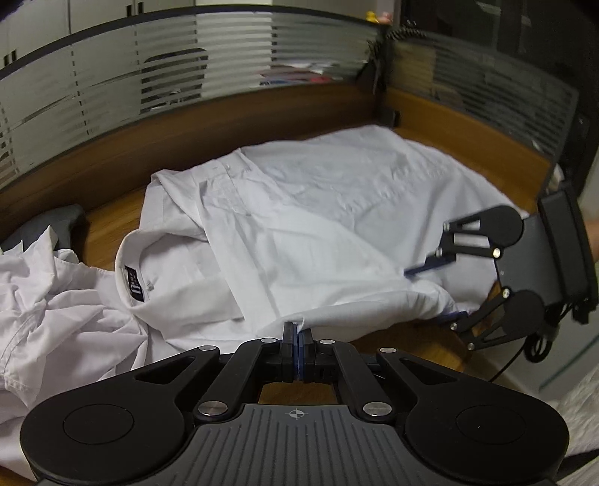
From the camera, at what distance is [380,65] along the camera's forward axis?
2.195ft

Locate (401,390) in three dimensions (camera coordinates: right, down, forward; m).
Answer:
(0.028, 0.038, 0.066)

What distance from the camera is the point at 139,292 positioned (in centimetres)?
27.7

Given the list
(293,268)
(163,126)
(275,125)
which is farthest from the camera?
(275,125)

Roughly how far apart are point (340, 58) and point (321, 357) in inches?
29.86

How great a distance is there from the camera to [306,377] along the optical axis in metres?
0.092

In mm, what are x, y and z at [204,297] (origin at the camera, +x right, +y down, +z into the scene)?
(-92, 44, 257)

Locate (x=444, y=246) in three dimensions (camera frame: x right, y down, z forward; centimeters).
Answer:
(14.1, -0.5, 24.6)

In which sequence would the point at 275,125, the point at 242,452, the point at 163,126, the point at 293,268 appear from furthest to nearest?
the point at 275,125
the point at 163,126
the point at 293,268
the point at 242,452

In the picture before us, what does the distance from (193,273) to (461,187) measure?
19.54 inches

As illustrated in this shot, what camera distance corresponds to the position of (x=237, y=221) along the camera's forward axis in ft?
1.132

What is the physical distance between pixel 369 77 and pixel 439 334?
0.729 metres

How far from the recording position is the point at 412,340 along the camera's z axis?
26.7 cm

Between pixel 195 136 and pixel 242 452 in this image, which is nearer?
pixel 242 452

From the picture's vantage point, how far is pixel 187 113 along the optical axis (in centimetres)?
44.1

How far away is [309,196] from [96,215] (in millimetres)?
383

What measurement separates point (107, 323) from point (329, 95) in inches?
26.87

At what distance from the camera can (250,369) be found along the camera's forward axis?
7.4 cm

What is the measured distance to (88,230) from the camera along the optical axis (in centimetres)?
37.5

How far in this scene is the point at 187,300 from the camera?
25.4 cm

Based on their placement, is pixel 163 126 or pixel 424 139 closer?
pixel 163 126

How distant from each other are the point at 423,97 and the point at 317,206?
548 millimetres

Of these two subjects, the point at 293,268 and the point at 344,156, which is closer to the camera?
the point at 293,268
